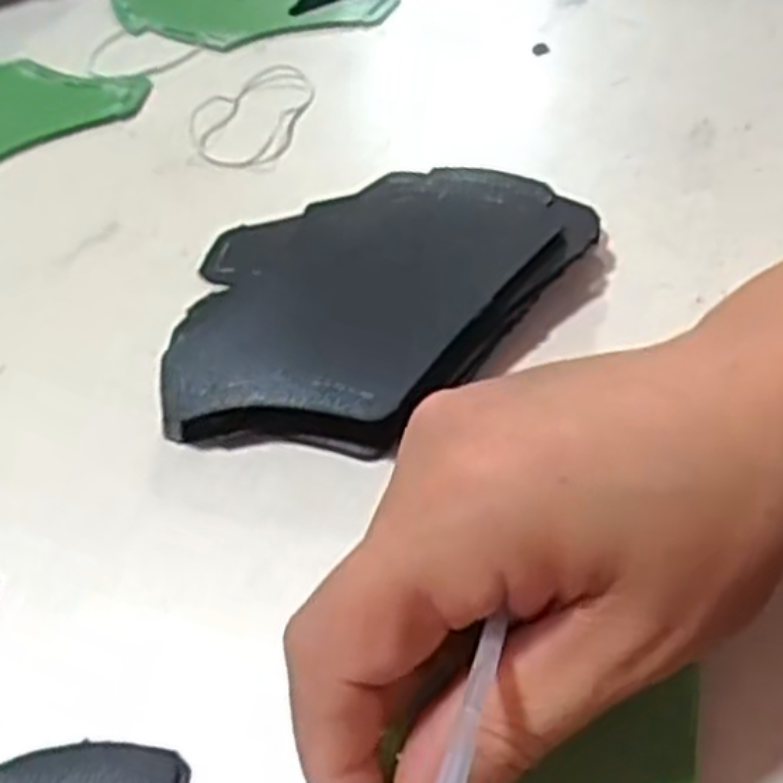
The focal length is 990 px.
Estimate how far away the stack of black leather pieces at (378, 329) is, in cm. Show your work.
Endpoints: (209, 249), (590, 249)
Real size ~ 12.1 cm
Size in pixels = 590 - 209 = 381 px
Depth = focal length * real size / size in pixels = 990 * 12.1 / 381 = 31.4 cm
